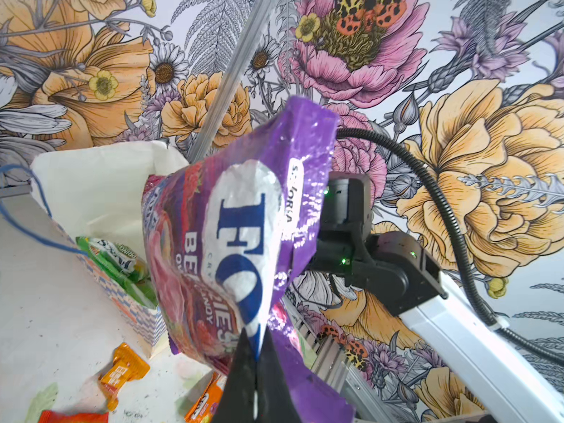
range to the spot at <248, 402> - 6.2 centimeters
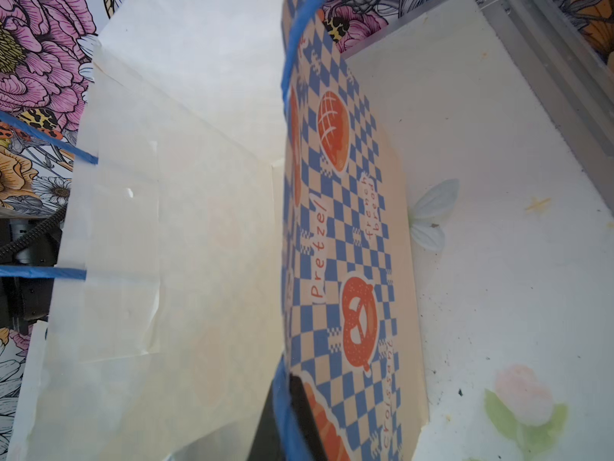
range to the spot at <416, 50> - 41.0 centimeters
